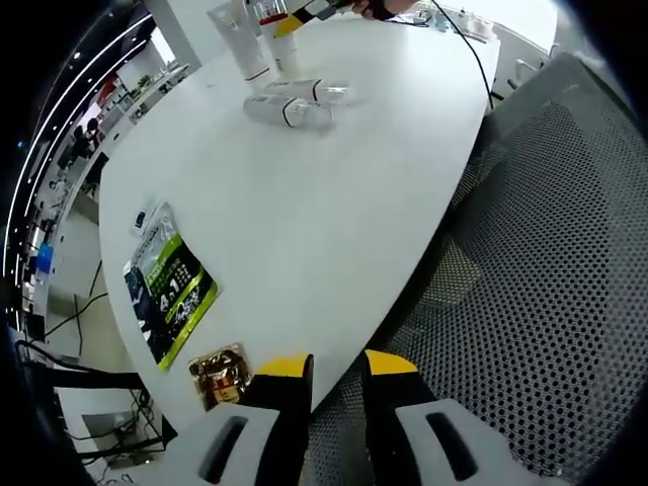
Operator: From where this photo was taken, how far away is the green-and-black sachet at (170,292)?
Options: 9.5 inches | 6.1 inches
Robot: 6.1 inches
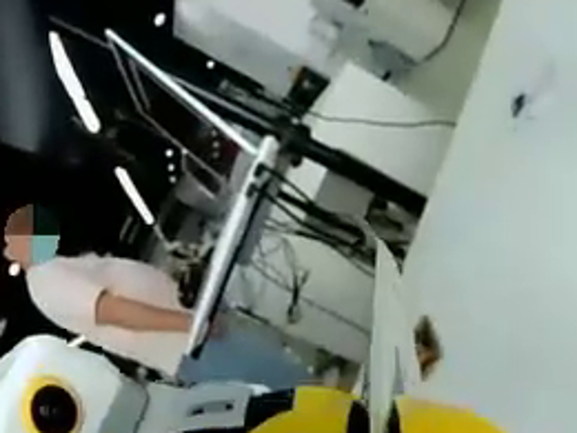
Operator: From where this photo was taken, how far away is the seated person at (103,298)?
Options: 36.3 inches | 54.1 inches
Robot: 54.1 inches
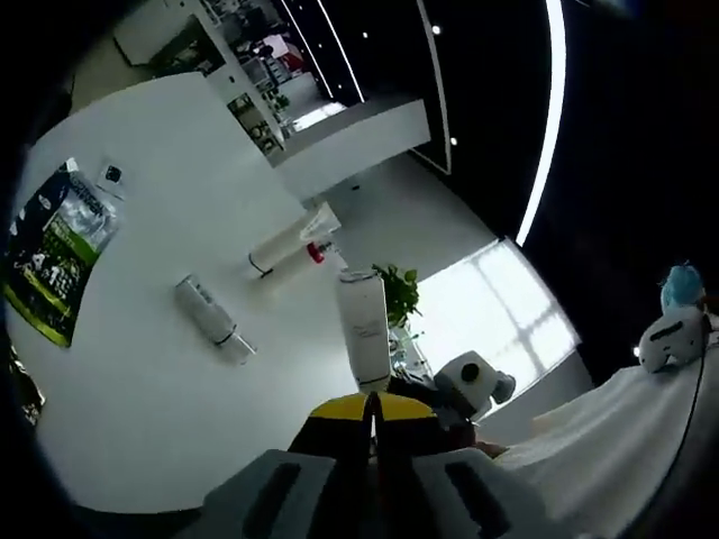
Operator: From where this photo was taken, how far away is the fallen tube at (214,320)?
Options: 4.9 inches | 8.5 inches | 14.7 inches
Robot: 8.5 inches
